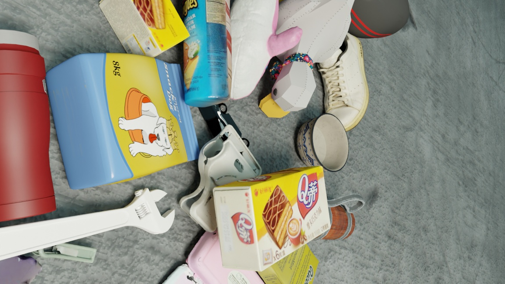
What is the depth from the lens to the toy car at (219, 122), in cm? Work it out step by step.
Edges: (220, 103), (248, 147)
True size across the line of sight ~ 8.5 cm
Apparent size = sqrt((248 - 220)**2 + (147 - 103)**2) = 52 px
Focal length ~ 400 px
Depth = focal length * true size / apparent size = 400 * 8.5 / 52 = 65.4 cm
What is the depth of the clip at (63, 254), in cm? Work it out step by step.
Edges: (30, 252), (94, 260)
True size across the line of sight ~ 7.8 cm
Apparent size = sqrt((94 - 30)**2 + (260 - 252)**2) = 64 px
Depth = focal length * true size / apparent size = 400 * 7.8 / 64 = 48.8 cm
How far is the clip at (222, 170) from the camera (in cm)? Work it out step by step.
Edges: (246, 143), (187, 214)
True size across the line of sight ~ 13.9 cm
Apparent size = sqrt((246 - 187)**2 + (214 - 143)**2) = 92 px
Depth = focal length * true size / apparent size = 400 * 13.9 / 92 = 60.4 cm
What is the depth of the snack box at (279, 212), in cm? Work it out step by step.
Edges: (216, 228), (328, 212)
True size across the line of sight ~ 16.9 cm
Apparent size = sqrt((328 - 216)**2 + (228 - 212)**2) = 113 px
Depth = focal length * true size / apparent size = 400 * 16.9 / 113 = 59.8 cm
